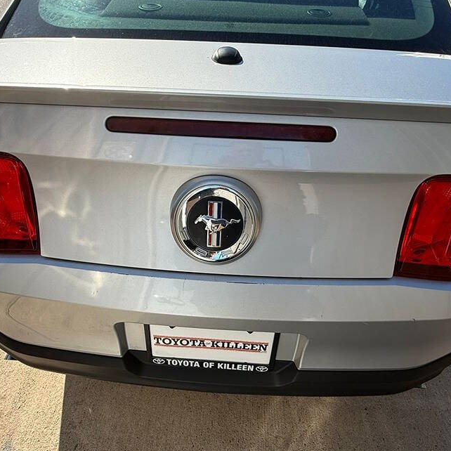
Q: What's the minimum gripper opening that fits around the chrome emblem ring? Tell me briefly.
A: From the image, the width of the chrome emblem ring is estimated at 6.5 inches.
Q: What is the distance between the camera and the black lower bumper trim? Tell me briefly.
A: The black lower bumper trim sits 52.9 inches from the camera.
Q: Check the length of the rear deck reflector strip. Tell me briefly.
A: The maximum extent of the rear deck reflector strip is roughly 17.0 inches.
